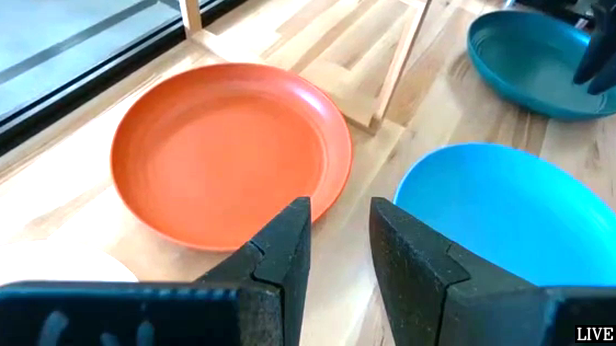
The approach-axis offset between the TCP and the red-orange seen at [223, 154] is 20.4 centimeters.
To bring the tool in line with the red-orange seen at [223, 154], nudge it left.
